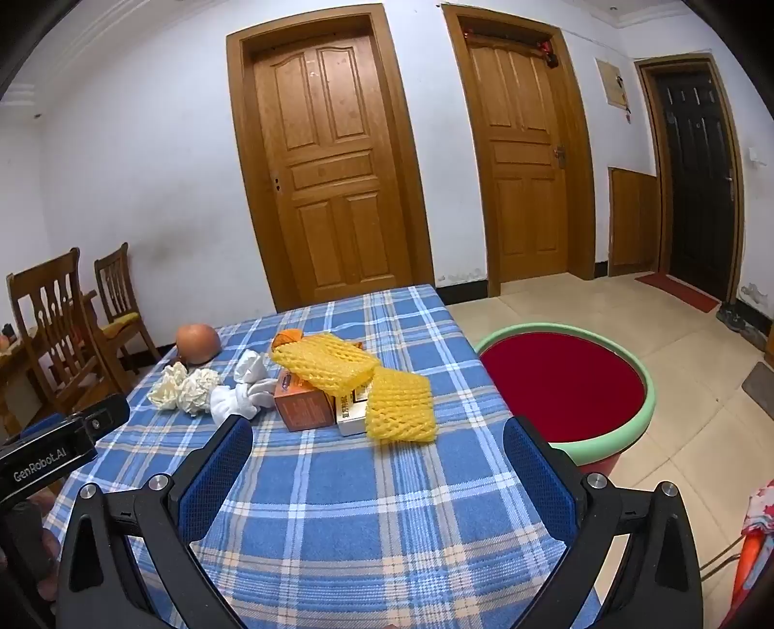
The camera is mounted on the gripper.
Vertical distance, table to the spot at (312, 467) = 0 mm.
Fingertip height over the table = 97 mm.
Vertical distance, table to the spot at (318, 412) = 17 mm.
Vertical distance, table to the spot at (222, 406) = 34 mm.
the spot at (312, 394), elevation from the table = 38 mm.
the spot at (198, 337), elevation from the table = 46 mm.
